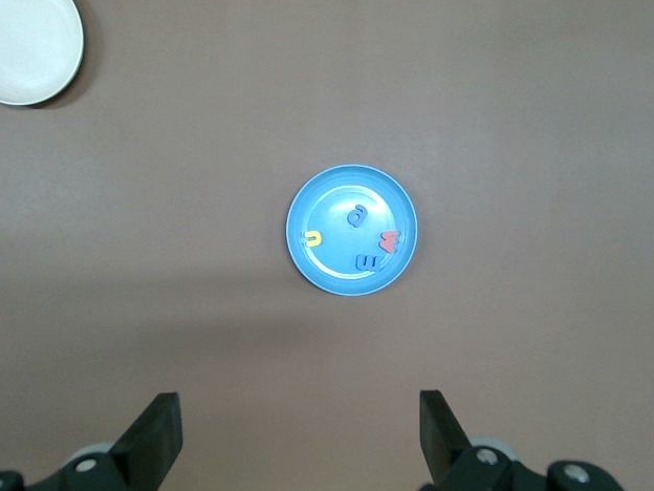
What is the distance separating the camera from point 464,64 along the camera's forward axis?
2.023 ft

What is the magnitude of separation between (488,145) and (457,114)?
68mm

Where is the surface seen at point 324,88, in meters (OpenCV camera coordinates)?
(-0.004, -0.239, 0.619)

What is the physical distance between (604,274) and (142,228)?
2.411 ft

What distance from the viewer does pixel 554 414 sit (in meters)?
0.654

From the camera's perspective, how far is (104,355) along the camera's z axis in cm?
64.6

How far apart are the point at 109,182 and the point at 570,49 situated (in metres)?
0.738

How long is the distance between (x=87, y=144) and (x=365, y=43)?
1.487 feet

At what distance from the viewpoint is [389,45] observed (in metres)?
0.615

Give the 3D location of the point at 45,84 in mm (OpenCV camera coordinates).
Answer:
(-421, -241, 604)

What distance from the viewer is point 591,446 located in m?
0.658

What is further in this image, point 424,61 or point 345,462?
point 345,462

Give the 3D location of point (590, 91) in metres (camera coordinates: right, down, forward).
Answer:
(0.406, -0.236, 0.619)

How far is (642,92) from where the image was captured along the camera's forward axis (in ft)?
2.032

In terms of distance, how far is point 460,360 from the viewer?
648 mm

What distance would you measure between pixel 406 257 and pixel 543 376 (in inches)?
11.92

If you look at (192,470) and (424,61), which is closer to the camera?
(424,61)

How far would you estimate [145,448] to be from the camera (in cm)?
11.9

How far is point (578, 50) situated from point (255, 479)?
0.848 m

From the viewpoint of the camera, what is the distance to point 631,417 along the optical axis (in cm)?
65.5
